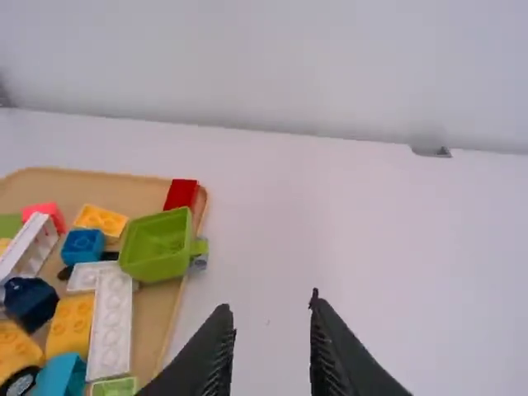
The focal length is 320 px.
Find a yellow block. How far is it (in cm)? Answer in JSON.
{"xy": [69, 326], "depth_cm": 27.0}
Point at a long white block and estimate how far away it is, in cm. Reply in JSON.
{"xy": [110, 330], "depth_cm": 27.1}
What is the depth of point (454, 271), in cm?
36.4
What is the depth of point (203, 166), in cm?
47.6
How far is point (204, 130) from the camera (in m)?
0.55
